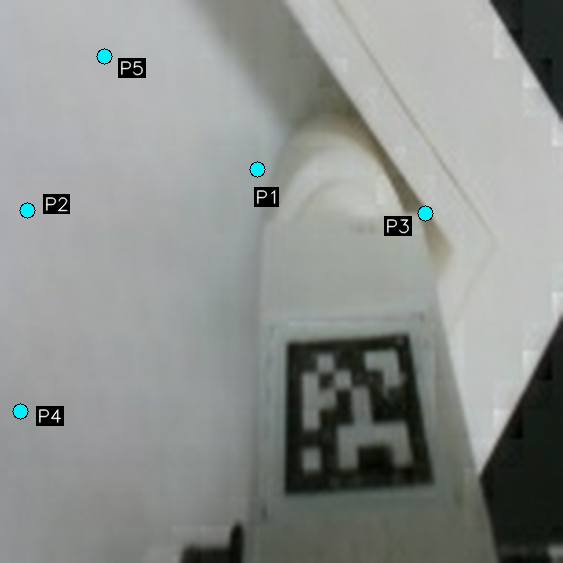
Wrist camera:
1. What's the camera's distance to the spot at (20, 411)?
Roughly 162 mm from the viewpoint.
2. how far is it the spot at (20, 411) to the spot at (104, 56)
Close to 60 mm.
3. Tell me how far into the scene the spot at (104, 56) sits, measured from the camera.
The spot at (104, 56) sits about 146 mm away.
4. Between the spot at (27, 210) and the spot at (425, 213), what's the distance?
Best guess: 100 mm.
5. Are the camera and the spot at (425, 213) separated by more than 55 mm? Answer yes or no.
yes
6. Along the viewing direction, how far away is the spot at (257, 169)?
Around 151 mm.
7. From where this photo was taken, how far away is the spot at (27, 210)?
152 mm or so.
